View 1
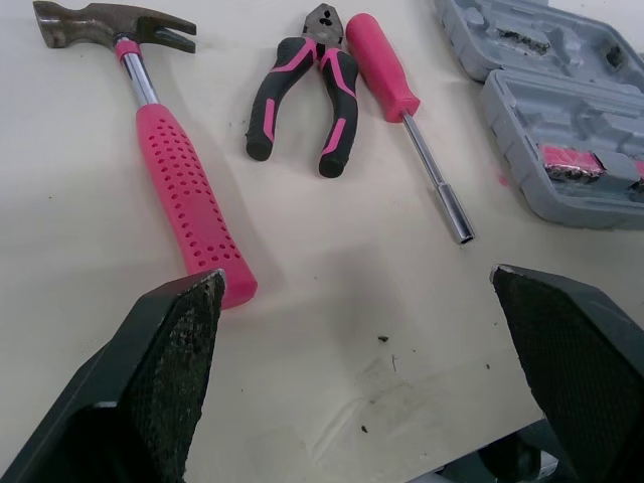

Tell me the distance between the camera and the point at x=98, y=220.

14.8 cm

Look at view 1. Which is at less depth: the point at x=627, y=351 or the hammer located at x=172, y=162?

the point at x=627, y=351

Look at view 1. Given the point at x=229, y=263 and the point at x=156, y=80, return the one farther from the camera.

the point at x=156, y=80

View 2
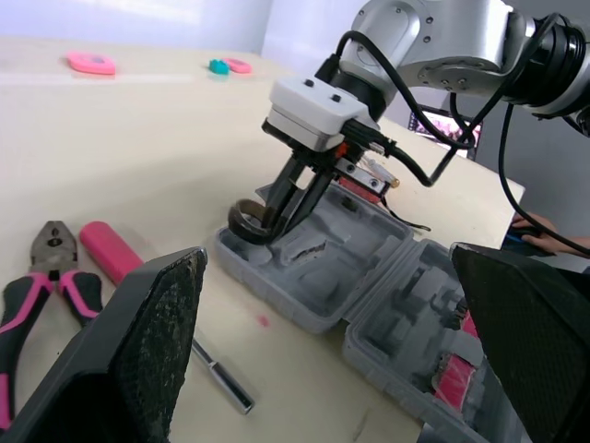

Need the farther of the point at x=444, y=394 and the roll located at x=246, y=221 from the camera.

the roll located at x=246, y=221

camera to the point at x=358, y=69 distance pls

24.7 cm

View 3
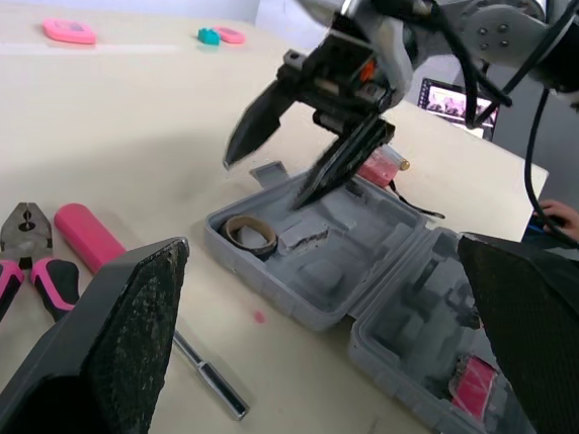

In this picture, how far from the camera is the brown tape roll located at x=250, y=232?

29.5 cm

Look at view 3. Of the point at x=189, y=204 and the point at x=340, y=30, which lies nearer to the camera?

the point at x=340, y=30

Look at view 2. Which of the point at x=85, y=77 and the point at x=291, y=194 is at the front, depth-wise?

the point at x=291, y=194

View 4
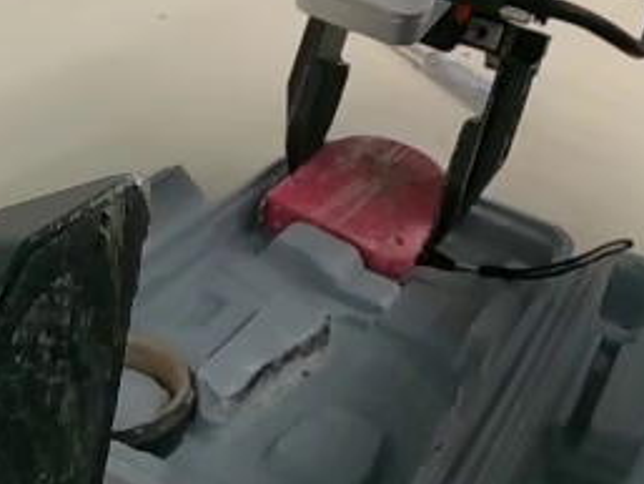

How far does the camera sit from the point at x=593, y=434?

28.9 cm

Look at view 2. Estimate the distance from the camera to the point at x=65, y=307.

21.4 cm

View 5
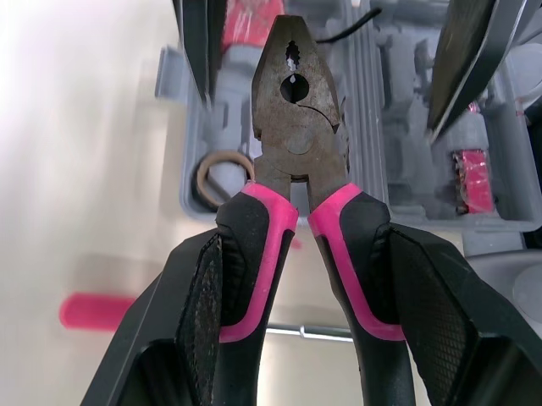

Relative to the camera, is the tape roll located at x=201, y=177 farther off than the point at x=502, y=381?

yes

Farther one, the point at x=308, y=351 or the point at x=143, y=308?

the point at x=308, y=351

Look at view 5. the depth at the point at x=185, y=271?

6.5 cm

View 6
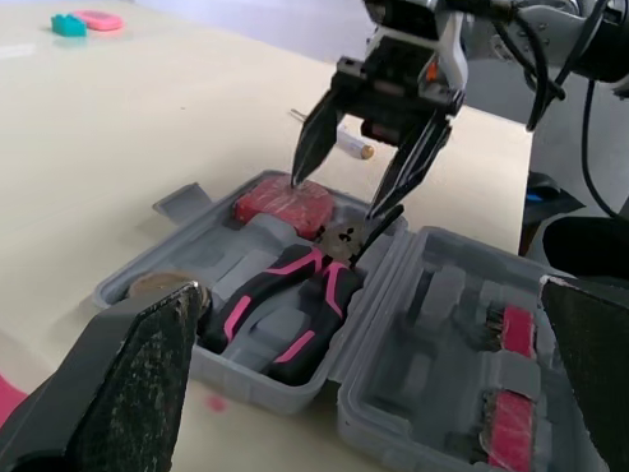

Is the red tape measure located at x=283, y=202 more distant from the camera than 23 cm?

yes

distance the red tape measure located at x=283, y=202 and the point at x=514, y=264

16.2 cm

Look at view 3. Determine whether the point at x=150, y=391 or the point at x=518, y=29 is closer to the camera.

the point at x=150, y=391

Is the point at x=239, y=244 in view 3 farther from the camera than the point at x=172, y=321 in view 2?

yes

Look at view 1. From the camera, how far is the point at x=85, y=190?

15.3 cm

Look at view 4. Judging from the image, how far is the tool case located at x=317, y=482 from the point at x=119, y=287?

17.5 cm

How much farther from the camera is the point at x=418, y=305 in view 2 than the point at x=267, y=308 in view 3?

3.8 cm

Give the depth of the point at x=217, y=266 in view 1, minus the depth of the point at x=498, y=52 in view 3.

-12.0 cm

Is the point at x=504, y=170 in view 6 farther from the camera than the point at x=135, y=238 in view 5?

yes

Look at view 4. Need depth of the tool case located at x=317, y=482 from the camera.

26.2 cm

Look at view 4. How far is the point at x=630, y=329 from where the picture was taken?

34.1 cm

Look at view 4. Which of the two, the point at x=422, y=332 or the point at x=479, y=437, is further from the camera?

the point at x=422, y=332

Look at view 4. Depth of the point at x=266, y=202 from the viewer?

36.5 cm

